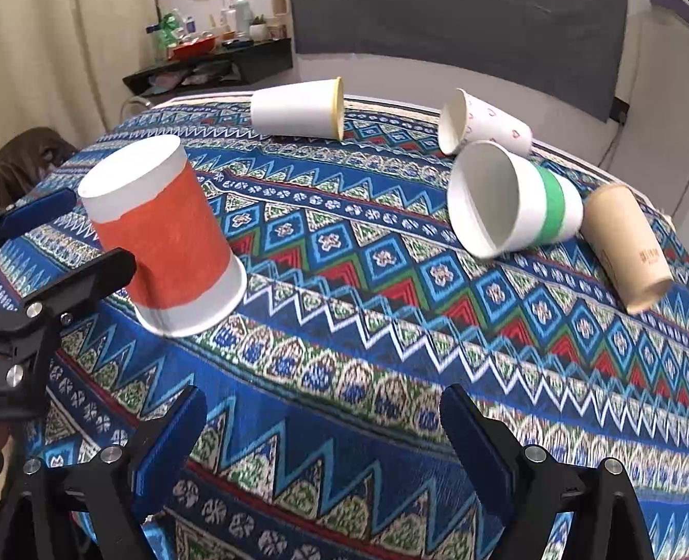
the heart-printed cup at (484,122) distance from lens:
10.3 inches
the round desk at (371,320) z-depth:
6.5 inches
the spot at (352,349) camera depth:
6.0 inches
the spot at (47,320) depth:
2.8 inches
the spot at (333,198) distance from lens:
9.6 inches
